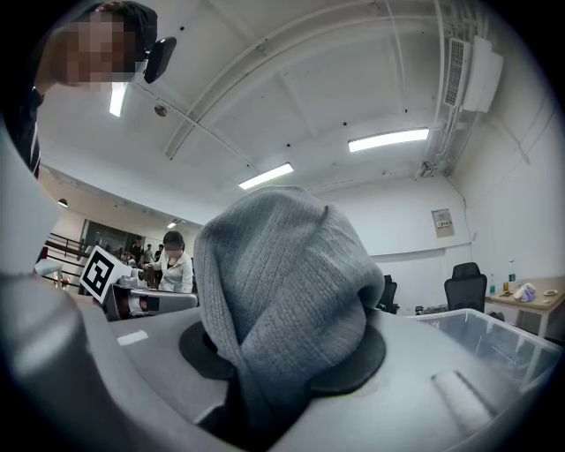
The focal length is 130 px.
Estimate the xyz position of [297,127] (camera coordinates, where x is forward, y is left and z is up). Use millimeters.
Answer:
(1922, -266, 1703)

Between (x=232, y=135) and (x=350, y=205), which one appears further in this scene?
(x=350, y=205)

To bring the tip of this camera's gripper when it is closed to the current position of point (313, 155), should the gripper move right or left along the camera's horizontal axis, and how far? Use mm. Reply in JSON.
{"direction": "right", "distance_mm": 639}

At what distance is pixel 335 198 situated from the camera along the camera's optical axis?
9.951 ft

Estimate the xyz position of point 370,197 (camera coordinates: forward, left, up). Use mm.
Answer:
(2588, -1938, 694)

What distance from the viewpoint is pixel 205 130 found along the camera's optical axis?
4.927 ft

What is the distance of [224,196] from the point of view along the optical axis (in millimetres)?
3633

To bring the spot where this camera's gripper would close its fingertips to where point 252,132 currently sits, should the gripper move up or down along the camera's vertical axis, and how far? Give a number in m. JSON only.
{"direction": "up", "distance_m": 1.775}

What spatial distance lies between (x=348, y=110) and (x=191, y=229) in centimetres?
775.2

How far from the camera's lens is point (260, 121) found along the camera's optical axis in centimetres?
185.4

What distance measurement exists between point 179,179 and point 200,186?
1.838 feet

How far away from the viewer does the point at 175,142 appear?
195.2cm

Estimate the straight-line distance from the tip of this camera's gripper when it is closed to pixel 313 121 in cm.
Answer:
250.3

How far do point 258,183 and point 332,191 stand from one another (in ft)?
5.929

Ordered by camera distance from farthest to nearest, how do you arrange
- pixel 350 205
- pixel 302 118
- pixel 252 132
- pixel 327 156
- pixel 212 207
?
pixel 212 207 > pixel 350 205 > pixel 327 156 > pixel 252 132 > pixel 302 118

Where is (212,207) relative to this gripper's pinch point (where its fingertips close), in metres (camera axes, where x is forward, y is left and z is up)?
(3.129, 1.814, 0.600)

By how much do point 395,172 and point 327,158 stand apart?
140.1cm

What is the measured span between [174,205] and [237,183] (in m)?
1.615

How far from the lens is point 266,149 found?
2.401 m

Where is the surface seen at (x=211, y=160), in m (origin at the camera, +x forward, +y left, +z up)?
(2.630, 1.601, 1.557)

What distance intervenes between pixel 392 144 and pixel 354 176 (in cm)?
98.3

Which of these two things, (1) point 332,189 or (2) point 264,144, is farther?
(1) point 332,189

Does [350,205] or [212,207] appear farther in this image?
[212,207]

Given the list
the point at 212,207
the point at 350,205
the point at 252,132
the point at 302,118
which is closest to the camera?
the point at 302,118

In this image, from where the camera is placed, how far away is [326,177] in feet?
9.361

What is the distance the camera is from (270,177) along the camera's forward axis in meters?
2.339

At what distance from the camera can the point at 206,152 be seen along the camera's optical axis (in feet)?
7.880
